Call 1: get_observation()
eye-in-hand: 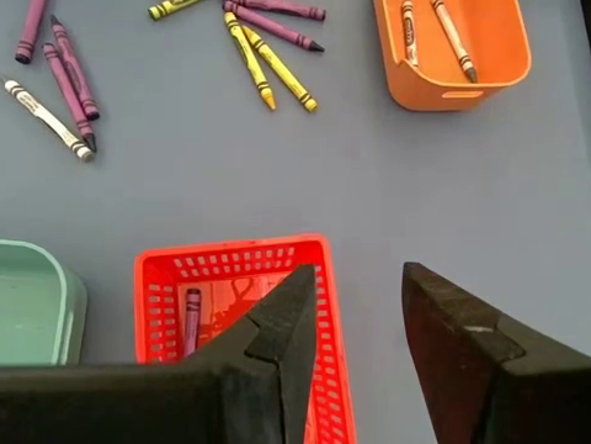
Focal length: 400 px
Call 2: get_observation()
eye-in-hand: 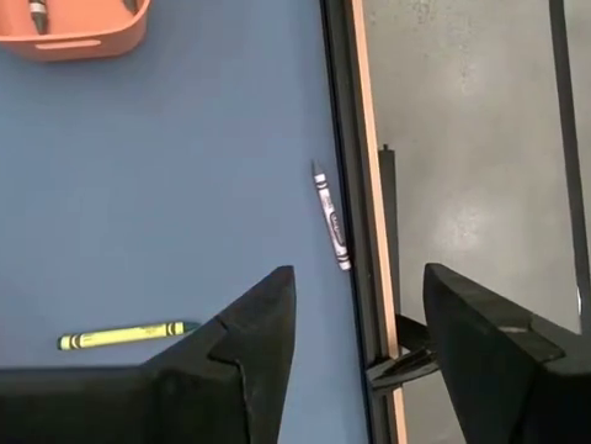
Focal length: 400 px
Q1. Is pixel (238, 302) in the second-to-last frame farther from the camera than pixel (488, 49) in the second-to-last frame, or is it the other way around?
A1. Pixel (488, 49) in the second-to-last frame is further away.

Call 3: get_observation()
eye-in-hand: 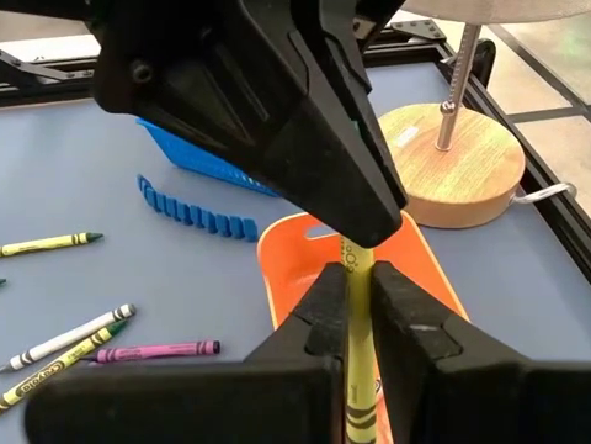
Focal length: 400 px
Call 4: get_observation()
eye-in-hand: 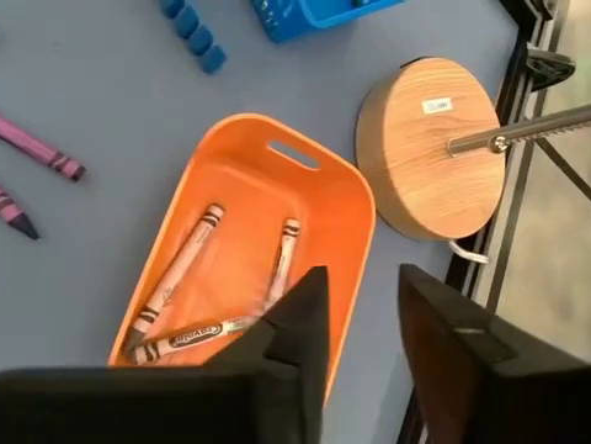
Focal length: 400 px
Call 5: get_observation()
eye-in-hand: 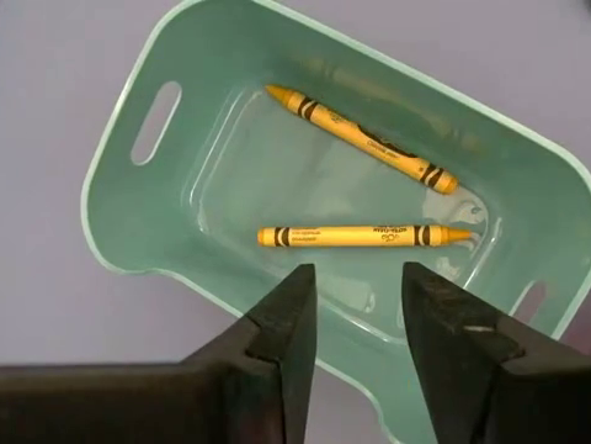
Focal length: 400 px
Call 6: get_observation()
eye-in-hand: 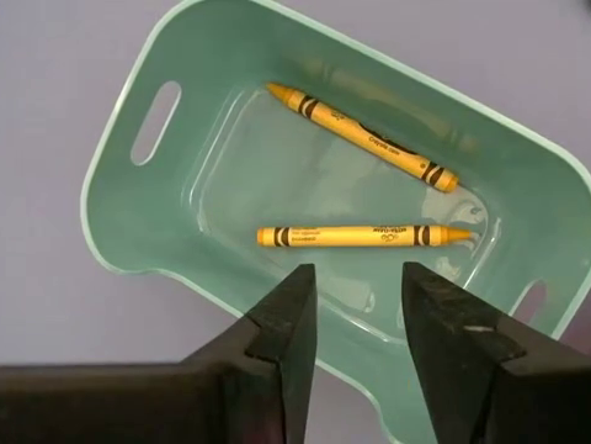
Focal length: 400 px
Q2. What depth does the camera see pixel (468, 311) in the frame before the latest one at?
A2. It's roughly 0.075 m from the lens.

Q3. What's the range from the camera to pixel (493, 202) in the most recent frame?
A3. Roughly 0.165 m.

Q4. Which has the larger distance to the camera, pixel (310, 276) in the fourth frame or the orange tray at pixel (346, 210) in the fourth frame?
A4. The more distant is the orange tray at pixel (346, 210) in the fourth frame.

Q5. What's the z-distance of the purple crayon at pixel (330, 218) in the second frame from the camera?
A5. 0.316 m or so.

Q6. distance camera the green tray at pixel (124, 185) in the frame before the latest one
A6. 0.150 m from the camera.

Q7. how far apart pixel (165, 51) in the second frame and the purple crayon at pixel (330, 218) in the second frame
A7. That's roughly 0.171 m.

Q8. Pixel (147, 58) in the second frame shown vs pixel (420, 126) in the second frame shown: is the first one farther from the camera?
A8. No

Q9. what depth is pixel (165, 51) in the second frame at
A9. It's roughly 0.291 m from the lens.

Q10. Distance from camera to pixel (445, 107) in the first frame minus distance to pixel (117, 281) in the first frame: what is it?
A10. Pixel (445, 107) in the first frame is farther by 0.045 m.

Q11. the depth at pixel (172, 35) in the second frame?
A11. Around 0.292 m.

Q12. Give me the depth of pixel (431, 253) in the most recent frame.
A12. 0.174 m.

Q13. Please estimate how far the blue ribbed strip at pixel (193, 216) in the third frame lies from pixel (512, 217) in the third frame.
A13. Close to 0.269 m.

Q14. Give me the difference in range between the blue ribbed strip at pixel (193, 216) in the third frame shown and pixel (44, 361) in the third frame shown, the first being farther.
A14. The blue ribbed strip at pixel (193, 216) in the third frame shown is farther by 0.063 m.

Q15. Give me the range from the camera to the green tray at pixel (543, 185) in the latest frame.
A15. About 0.128 m from the camera.

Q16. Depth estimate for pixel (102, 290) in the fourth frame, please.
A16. About 0.211 m.

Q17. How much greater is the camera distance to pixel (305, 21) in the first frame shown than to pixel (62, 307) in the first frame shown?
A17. Estimated 0.126 m.

